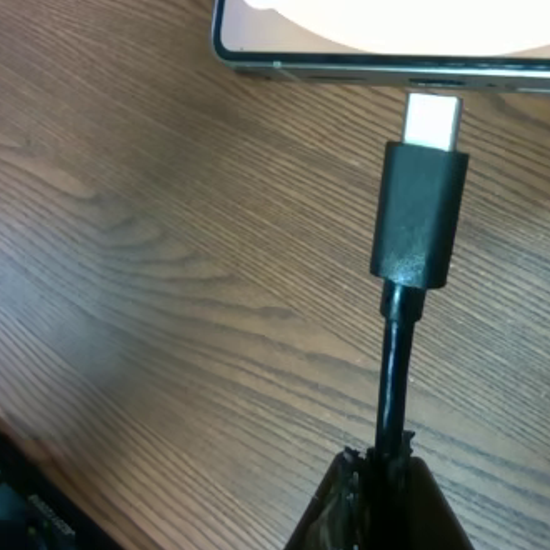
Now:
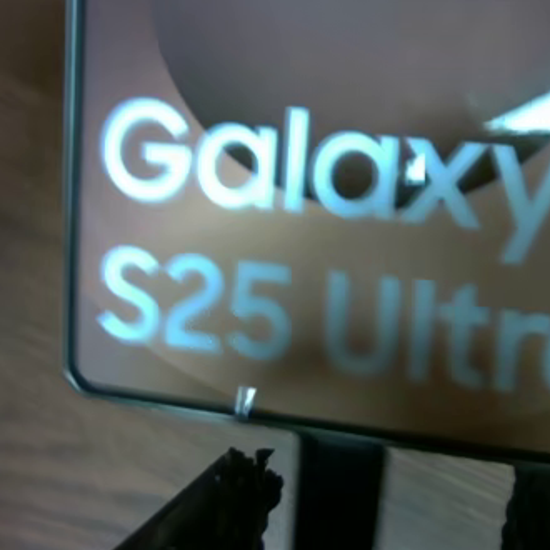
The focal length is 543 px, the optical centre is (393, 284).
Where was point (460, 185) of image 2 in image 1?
out of view
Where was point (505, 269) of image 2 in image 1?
out of view
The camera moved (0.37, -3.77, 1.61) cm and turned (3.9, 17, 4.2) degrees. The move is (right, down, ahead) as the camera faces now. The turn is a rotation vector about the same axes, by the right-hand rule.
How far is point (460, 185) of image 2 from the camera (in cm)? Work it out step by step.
In image 1: out of view, so can't triangulate
Depth ≈ 6.2 cm
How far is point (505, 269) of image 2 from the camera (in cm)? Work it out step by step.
In image 1: out of view, so can't triangulate
Depth ≈ 6.2 cm
